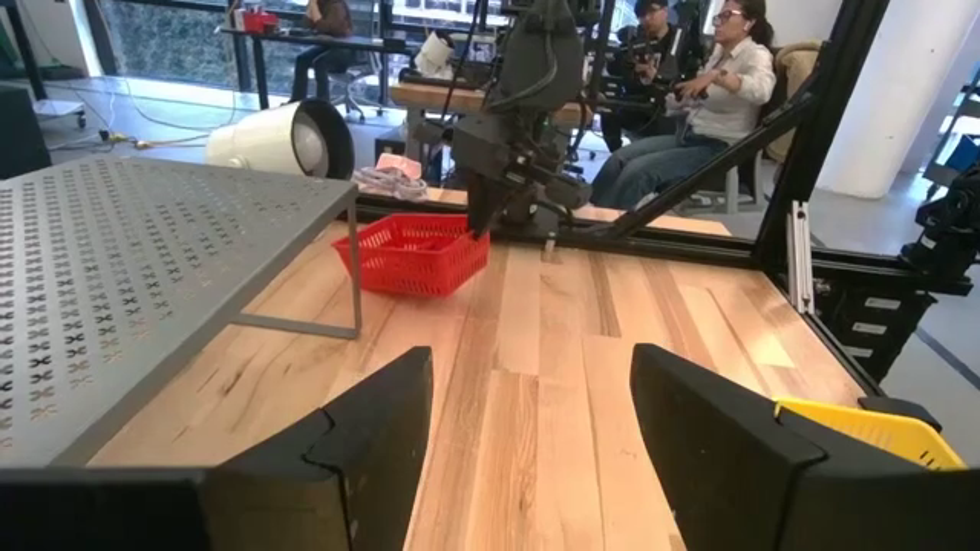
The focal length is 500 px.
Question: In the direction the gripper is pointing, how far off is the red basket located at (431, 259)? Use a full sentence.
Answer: Along the tool axis, the red basket located at (431, 259) sits beyond the tool tip by 37.1 cm.

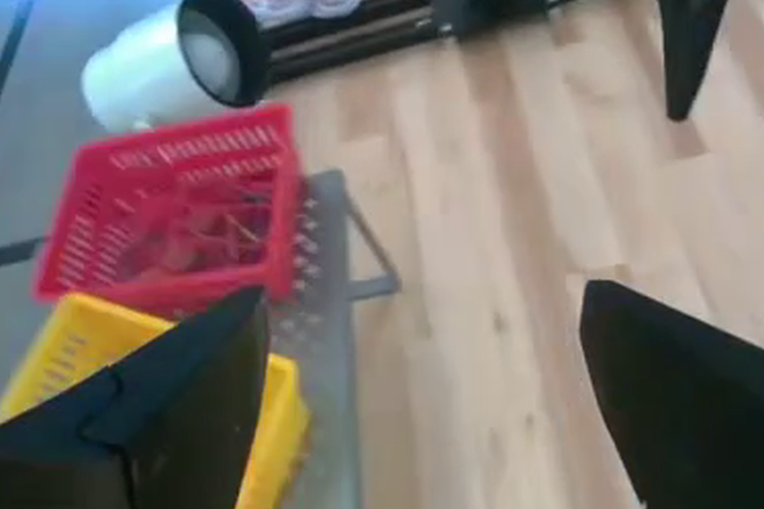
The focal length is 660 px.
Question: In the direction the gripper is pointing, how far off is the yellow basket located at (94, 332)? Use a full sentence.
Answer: Along the tool axis, the yellow basket located at (94, 332) sits beyond the tool tip by 22.1 cm.

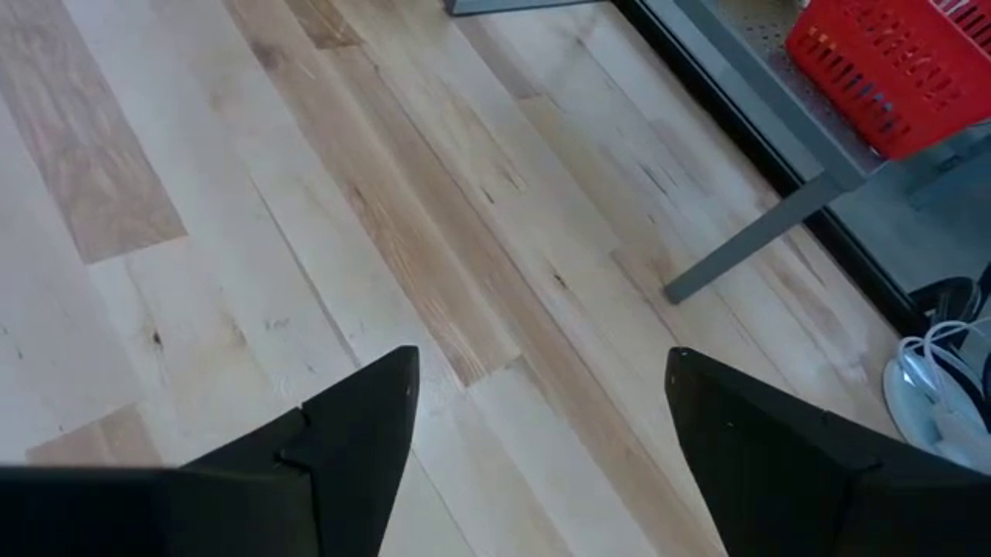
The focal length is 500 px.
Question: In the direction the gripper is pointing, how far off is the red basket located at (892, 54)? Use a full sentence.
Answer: Along the tool axis, the red basket located at (892, 54) sits beyond the tool tip by 16.4 cm.

